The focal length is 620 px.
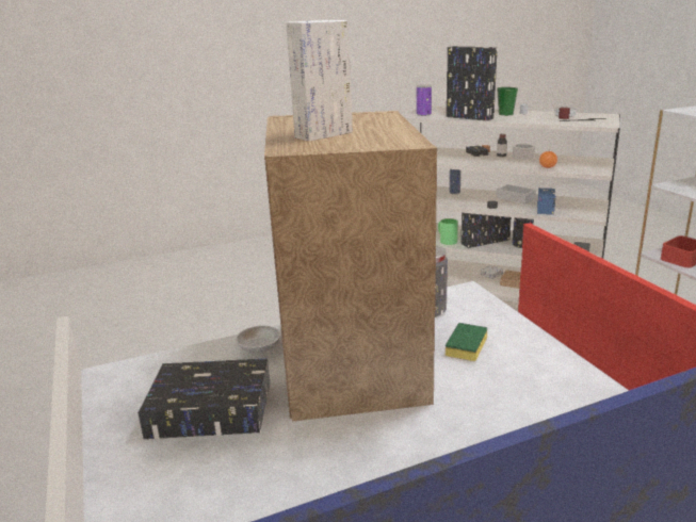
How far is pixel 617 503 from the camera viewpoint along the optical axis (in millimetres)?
787

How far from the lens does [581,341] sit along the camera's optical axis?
1385 millimetres

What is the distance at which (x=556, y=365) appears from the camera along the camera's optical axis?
114.3 centimetres

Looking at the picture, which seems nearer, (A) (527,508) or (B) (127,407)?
(A) (527,508)

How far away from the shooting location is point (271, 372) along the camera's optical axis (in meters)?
1.178

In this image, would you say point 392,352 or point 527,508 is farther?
point 392,352

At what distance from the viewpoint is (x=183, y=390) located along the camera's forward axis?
1046 mm

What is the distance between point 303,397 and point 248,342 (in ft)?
0.950

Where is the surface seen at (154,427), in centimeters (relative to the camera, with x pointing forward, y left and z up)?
(101.0, 30.4, -26.3)

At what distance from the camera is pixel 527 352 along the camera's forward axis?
119.3 cm

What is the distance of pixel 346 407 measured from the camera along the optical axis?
3.409ft

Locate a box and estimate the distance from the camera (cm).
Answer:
[206,398], 102.0 cm

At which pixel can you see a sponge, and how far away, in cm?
(466,341), 119.1 cm

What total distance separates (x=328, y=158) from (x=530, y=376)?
0.562 m

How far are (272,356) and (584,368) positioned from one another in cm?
59.7

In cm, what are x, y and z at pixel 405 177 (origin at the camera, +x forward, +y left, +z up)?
(89.5, -8.4, 12.1)

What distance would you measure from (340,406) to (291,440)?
9.7 cm

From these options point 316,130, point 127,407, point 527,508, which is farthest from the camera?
point 127,407

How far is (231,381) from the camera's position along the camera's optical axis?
3.482 ft

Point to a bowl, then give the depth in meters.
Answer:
[258,338], 1.289 meters
